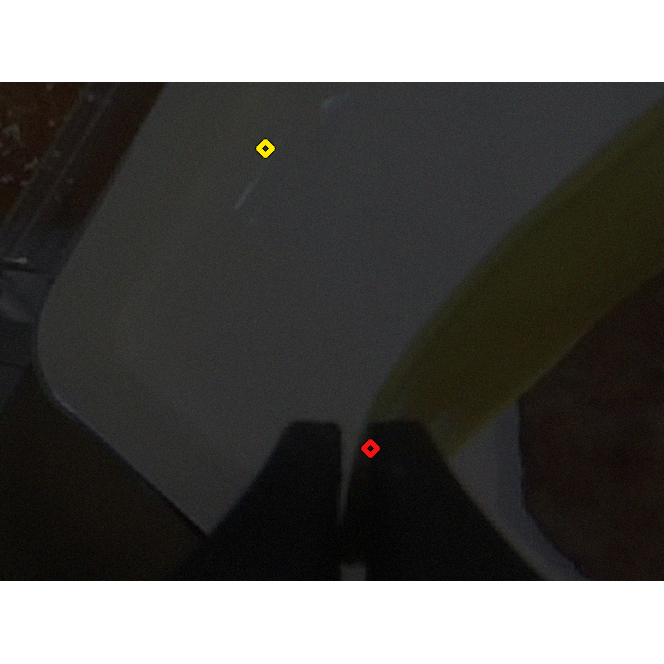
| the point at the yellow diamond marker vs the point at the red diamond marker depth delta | 9.0 inches |
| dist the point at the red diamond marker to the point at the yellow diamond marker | 9.5 inches |
